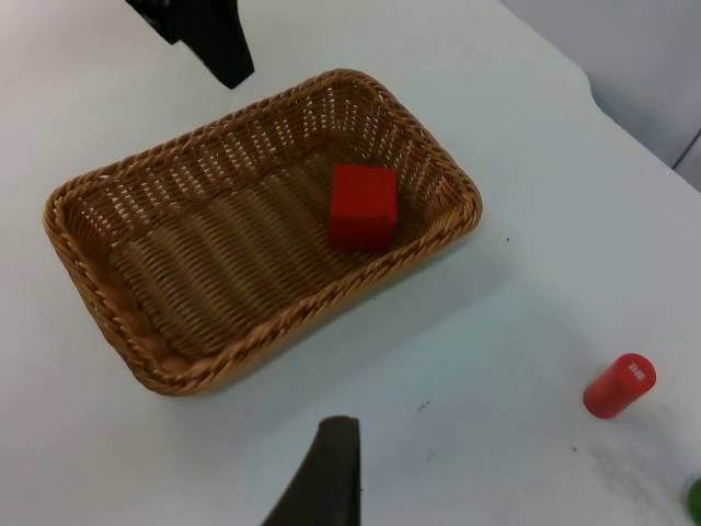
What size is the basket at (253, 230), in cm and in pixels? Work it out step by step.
Actual size ≈ 29.5 cm
Edges: (90, 312), (423, 127)
Size in pixels = √((423 - 90)² + (312 - 127)²) = 381 px
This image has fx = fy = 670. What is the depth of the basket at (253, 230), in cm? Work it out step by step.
Distance from the camera = focal length · actual size / size in pixels = 670 · 29.5 / 381 = 51.9 cm
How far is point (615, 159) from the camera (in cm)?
64.2
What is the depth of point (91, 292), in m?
0.451
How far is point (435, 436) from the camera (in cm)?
48.4
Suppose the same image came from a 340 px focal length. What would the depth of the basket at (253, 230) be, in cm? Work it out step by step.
Distance from the camera = focal length · actual size / size in pixels = 340 · 29.5 / 381 = 26.3 cm
